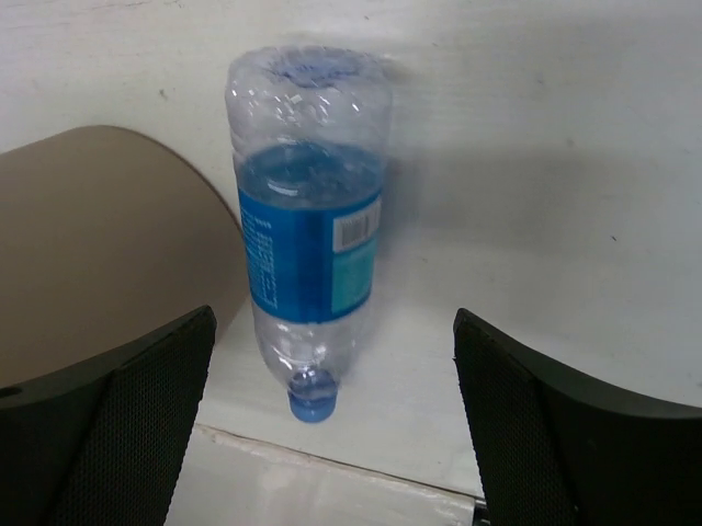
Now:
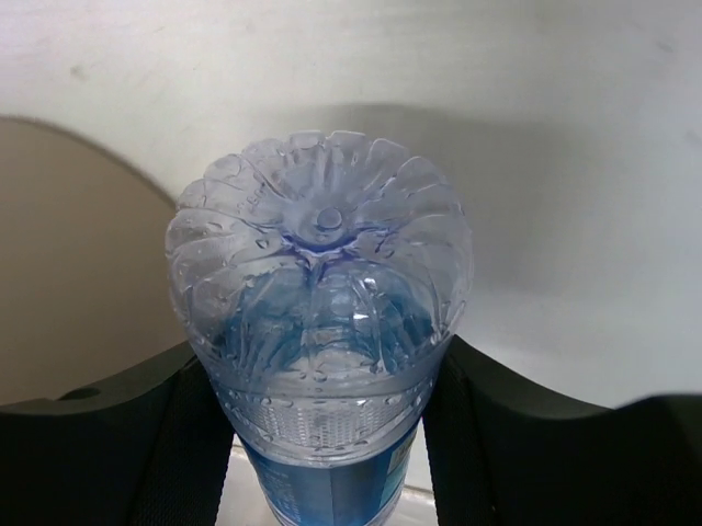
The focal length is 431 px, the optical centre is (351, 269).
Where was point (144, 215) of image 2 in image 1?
[194, 199]
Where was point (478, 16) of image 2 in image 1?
[429, 63]
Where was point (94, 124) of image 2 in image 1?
[165, 133]
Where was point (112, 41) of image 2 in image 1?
[189, 74]
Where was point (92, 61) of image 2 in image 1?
[172, 88]
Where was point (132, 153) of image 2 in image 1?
[189, 155]
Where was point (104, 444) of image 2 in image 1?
on the gripper
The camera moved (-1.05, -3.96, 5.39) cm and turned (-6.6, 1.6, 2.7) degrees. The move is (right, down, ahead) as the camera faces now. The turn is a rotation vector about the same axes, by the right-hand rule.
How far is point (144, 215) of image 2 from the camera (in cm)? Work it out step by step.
Same point in image 1: (194, 199)
Lens distortion: small
Corrected for the turn = (194, 199) rotated by (6.6, -1.6, -2.7) degrees = (172, 154)
Parallax in y = 154 - 215 = -61 px
Pixels from centre = 154 - 269 = -115 px
Depth = (focal length * move down - pixels from centre * move ahead) / parallax = (431 * (-3.96) - (-115) * 5.39) / (-61) = (-1706.76 - (-619.85)) / (-61) = -1086.91 / (-61) = 17.8 cm
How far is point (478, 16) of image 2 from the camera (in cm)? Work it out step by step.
Same point in image 1: (429, 63)
Lens distortion: small
Corrected for the turn = (429, 63) rotated by (6.6, -1.6, -2.7) degrees = (410, -4)
Parallax in x = 410 - 478 = -68 px
Pixels from centre = 410 - 351 = 59 px
Depth = (focal length * move right - pixels from centre * move ahead) / parallax = (431 * (-1.05) - 59 * 5.39) / (-68) = (-452.55 - 318.01) / (-68) = -770.56 / (-68) = 11.3 cm
